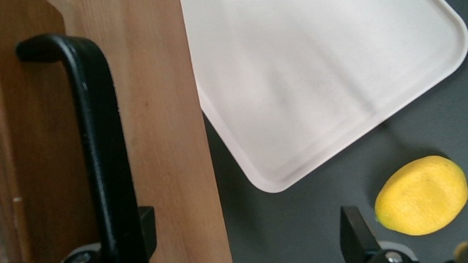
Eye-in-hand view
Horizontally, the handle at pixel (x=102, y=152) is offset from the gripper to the left.
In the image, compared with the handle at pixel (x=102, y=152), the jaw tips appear lower.
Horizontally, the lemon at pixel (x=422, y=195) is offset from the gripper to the right.
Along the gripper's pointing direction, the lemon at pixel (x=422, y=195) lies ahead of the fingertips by 107 mm.
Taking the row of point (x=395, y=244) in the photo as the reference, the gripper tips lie above it.
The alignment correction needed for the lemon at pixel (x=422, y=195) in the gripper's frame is 143 mm to the right and 38 mm down.
